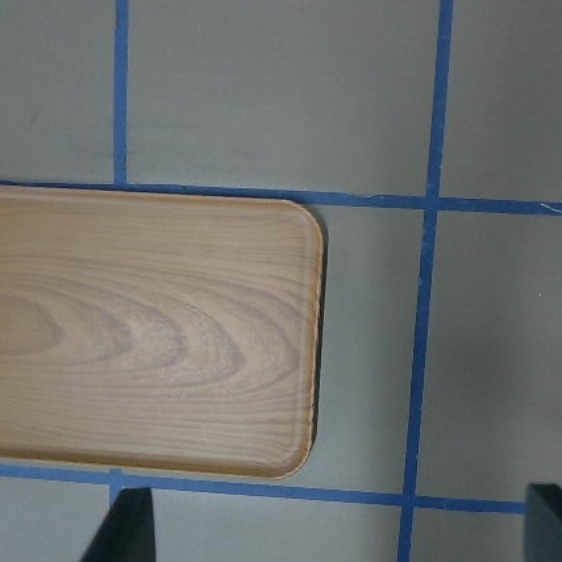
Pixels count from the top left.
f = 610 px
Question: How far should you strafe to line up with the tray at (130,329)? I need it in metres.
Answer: Left by 0.142 metres

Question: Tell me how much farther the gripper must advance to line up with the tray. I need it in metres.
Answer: 0.333 metres

